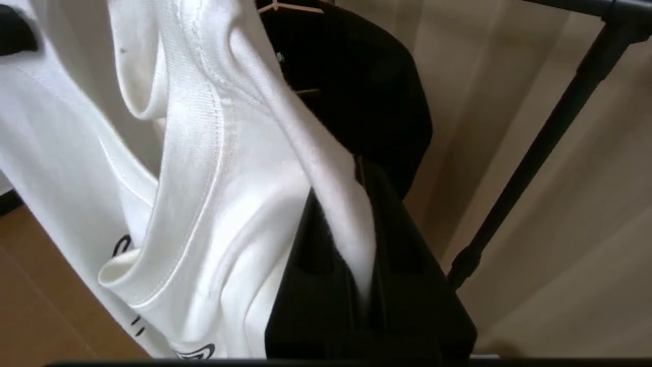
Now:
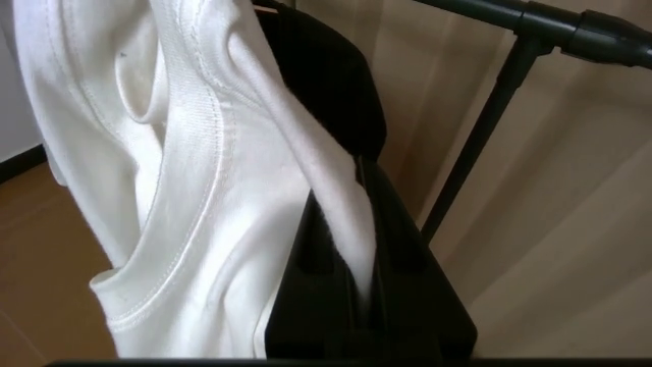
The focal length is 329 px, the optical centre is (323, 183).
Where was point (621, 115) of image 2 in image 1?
out of view
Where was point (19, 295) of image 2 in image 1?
[74, 295]
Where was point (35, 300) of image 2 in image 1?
[87, 300]
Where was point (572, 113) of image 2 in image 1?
[644, 101]
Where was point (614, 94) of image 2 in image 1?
out of view
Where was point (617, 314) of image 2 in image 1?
out of view
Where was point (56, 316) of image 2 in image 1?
[107, 316]
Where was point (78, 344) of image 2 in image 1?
[129, 342]
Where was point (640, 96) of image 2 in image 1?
out of view
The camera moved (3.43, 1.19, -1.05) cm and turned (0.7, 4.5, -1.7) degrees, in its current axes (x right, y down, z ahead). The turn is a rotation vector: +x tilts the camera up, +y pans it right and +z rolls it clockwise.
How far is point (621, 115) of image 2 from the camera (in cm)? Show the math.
Match in image 1: out of view, so can't triangulate
Depth by eye: about 46.4 cm
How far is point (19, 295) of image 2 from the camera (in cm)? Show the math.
Match in image 1: (74, 295)
Lens distortion: too large to triangulate
Depth by eye: about 116.1 cm
